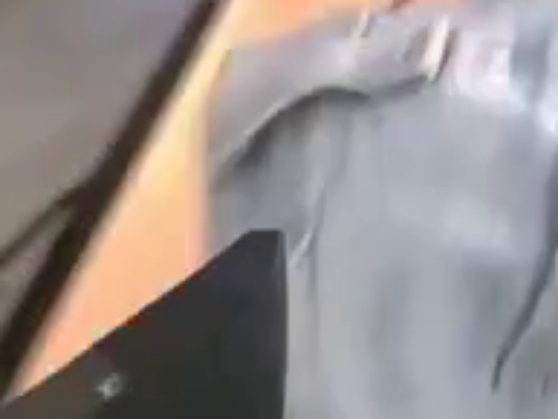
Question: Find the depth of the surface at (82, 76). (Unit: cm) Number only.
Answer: 227.0

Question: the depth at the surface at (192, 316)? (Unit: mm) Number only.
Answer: 83

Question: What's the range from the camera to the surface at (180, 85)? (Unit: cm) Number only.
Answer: 50.6

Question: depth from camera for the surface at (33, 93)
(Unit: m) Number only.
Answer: 2.254

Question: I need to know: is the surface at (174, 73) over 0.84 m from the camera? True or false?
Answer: False.

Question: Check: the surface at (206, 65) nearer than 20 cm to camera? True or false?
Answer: False.

